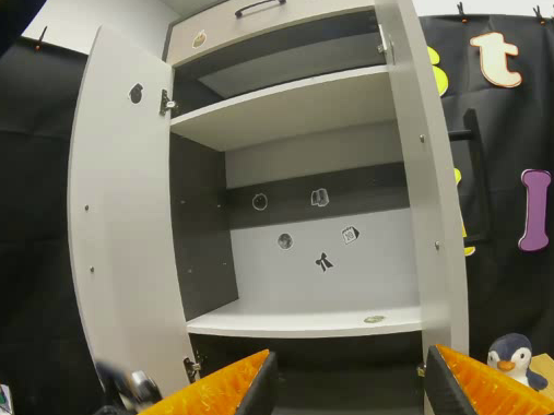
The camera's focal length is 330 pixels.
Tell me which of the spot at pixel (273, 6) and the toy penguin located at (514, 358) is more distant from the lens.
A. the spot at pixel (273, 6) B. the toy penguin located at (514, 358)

A

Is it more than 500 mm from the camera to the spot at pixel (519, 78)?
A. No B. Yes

B

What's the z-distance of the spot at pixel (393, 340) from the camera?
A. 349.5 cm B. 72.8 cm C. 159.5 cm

B

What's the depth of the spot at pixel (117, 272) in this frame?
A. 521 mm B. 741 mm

A

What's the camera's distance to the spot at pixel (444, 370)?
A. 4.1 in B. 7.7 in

A

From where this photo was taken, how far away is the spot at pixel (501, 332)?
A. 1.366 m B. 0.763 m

B

